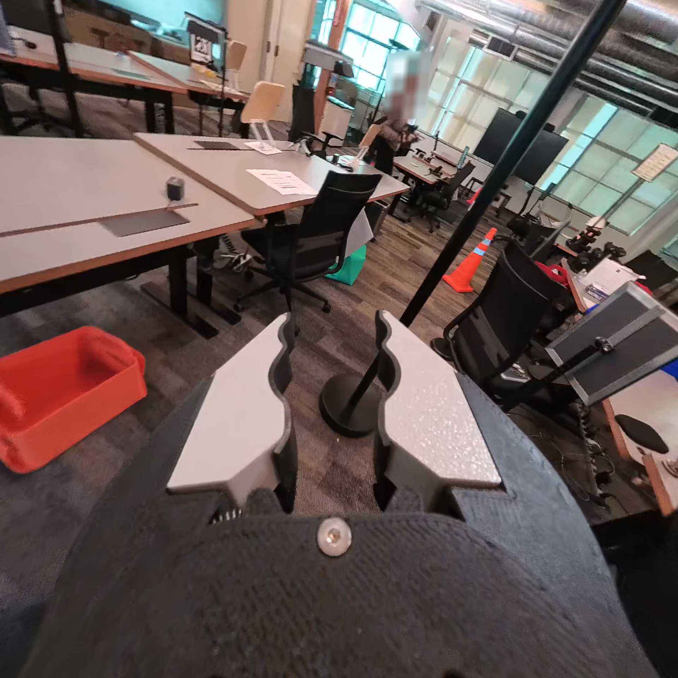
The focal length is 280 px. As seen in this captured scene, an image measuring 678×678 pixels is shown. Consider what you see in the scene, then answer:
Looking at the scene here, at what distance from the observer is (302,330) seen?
77.36 inches

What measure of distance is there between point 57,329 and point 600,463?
3.406m

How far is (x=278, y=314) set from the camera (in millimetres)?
1989

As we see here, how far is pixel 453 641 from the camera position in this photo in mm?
39

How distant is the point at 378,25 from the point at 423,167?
2.820 m

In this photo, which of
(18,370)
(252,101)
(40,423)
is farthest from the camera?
(252,101)

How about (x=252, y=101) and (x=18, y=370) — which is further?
(x=252, y=101)

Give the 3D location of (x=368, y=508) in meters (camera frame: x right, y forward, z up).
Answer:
(0.134, 1.288, -0.768)

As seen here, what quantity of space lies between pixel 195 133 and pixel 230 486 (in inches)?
203.65

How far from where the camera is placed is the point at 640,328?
77.7cm

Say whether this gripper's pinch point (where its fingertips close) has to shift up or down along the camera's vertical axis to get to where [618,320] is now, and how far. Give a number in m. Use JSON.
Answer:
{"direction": "up", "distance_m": 0.042}

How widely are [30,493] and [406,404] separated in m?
1.461

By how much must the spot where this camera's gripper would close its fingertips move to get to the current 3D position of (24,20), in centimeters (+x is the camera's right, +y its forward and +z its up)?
(-239.1, 201.3, 241.4)

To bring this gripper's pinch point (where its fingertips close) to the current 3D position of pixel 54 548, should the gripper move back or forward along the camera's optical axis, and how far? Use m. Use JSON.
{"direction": "forward", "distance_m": 0.737}

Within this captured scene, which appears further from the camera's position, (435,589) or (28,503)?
(28,503)

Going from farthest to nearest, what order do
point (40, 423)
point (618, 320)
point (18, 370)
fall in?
point (18, 370) → point (40, 423) → point (618, 320)

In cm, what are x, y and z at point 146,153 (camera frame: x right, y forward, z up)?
(-88.3, 130.6, 85.4)

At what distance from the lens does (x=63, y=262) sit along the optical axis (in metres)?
0.717

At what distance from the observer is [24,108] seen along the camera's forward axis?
8.871 ft

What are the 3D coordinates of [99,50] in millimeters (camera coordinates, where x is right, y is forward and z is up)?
(-1959, 2326, 2361)

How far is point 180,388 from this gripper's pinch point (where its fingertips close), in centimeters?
147.7

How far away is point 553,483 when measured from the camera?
0.062 m

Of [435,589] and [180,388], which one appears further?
[180,388]

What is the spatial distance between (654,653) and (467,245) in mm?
4945

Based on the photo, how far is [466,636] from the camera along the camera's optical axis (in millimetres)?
40

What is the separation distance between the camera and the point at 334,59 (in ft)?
5.778

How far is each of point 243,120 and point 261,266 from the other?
0.953m
